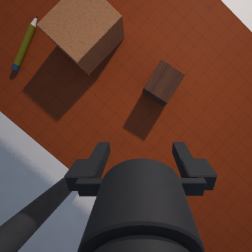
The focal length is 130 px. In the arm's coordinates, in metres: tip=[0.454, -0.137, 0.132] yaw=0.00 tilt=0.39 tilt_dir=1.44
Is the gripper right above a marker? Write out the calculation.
Marker: at (24, 45)
Going straight down, the gripper lands at: (137, 135)
Offset right in the image ≈ -0.246 m
Offset up in the image ≈ 0.200 m
Image right, in the arm's axes = (cos(yaw), sin(yaw)) = (cos(0.00), sin(0.00)) = (1.000, 0.000)
Image up, in the arm's axes = (-sin(yaw), cos(yaw)) = (0.000, 1.000)
Move = offset right × image right + offset up × image up = -0.246 × (1.000, 0.000) + 0.200 × (0.000, 1.000) = (-0.246, 0.200) m
Target = tip + move = (0.454, -0.137) + (-0.246, 0.200) = (0.208, 0.063) m
Length of the move = √((-0.246)² + 0.200²) = 0.317 m
Lined up (within 0.02 m)? 0.317 ≥ 0.02, so no
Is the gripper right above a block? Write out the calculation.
Block: at (163, 83)
Going straight down, the gripper lands at: (137, 135)
Offset right in the image ≈ 0.051 m
Offset up in the image ≈ 0.111 m
Image right, in the arm's axes = (cos(yaw), sin(yaw)) = (cos(0.00), sin(0.00)) = (1.000, 0.000)
Image up, in the arm's axes = (-sin(yaw), cos(yaw)) = (0.000, 1.000)
Move = offset right × image right + offset up × image up = 0.051 × (1.000, 0.000) + 0.111 × (0.000, 1.000) = (0.051, 0.111) m
Target = tip + move = (0.454, -0.137) + (0.051, 0.111) = (0.505, -0.026) m
Length of the move = √(0.051² + 0.111²) = 0.122 m
Lined up (within 0.02 m)? 0.122 ≥ 0.02, so no
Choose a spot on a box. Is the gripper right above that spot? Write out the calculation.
Box: at (84, 30)
Going straight down, the gripper lands at: (137, 135)
Offset right in the image ≈ -0.100 m
Offset up in the image ≈ 0.201 m
Image right, in the arm's axes = (cos(yaw), sin(yaw)) = (cos(0.00), sin(0.00)) = (1.000, 0.000)
Image up, in the arm's axes = (-sin(yaw), cos(yaw)) = (0.000, 1.000)
Move = offset right × image right + offset up × image up = -0.100 × (1.000, 0.000) + 0.201 × (0.000, 1.000) = (-0.100, 0.201) m
Target = tip + move = (0.454, -0.137) + (-0.100, 0.201) = (0.354, 0.064) m
Length of the move = √((-0.100)² + 0.201²) = 0.225 m
Lined up (within 0.02 m)? 0.225 ≥ 0.02, so no
